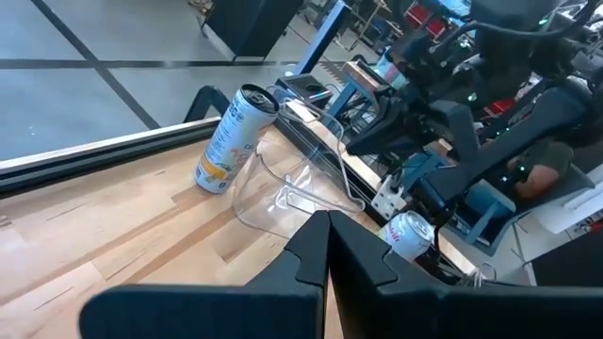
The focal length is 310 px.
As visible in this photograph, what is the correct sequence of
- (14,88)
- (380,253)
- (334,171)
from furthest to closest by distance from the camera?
(14,88) → (334,171) → (380,253)

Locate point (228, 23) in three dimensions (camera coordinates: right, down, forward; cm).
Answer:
(-68.3, -135.8, 276.6)

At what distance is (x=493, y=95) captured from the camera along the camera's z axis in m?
0.318

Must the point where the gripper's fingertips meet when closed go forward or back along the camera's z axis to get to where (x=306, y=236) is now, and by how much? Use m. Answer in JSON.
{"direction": "back", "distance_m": 0.029}

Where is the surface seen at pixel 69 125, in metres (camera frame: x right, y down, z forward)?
(-1.073, -0.212, 1.383)

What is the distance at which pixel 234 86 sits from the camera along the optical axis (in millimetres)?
2556

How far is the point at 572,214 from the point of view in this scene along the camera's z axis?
370.8cm

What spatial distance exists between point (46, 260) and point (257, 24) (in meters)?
2.819

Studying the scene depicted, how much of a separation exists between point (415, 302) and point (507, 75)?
351 millimetres

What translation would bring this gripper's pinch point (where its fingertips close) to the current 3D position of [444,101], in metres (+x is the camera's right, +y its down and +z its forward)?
(0.115, -0.082, 0.160)

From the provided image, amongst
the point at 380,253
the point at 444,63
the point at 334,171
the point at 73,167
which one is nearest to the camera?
the point at 380,253

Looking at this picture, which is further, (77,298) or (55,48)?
(55,48)

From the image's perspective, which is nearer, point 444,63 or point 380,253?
point 380,253

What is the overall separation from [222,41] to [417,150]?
293.6 centimetres

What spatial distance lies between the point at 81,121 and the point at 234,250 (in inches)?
57.66

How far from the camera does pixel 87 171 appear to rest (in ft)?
1.150

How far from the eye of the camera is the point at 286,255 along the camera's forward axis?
0.230 ft

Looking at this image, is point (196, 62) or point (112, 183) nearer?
point (112, 183)

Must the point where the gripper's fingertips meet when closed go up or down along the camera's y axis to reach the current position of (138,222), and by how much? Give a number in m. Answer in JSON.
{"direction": "down", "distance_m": 0.039}

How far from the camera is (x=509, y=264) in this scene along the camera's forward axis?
301.9 centimetres

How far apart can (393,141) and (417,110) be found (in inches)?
1.61

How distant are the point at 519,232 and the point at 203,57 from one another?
3.934m

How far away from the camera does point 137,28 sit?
2.275 meters

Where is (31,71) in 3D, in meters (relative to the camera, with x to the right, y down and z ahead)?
(-1.328, -0.493, 1.475)

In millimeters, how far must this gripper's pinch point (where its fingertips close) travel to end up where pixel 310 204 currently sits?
445

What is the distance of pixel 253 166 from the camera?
1.759 feet

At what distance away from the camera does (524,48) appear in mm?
279
